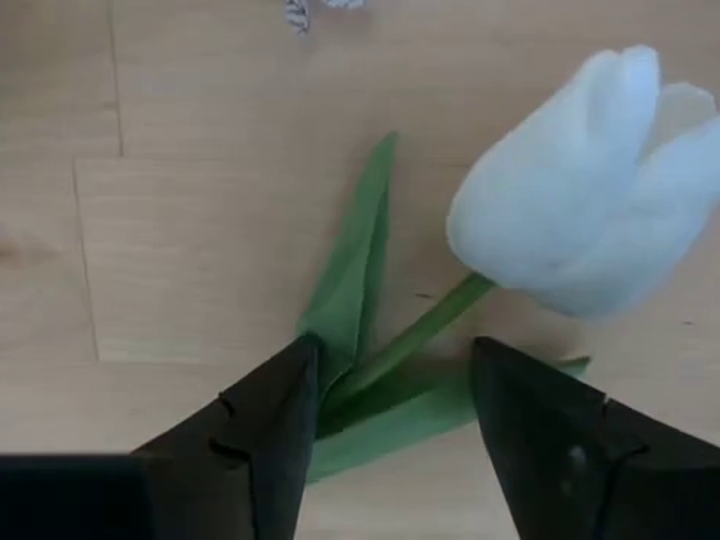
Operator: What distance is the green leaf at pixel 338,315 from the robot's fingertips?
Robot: approx. 16 millimeters
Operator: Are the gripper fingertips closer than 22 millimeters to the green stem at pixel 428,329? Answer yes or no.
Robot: yes
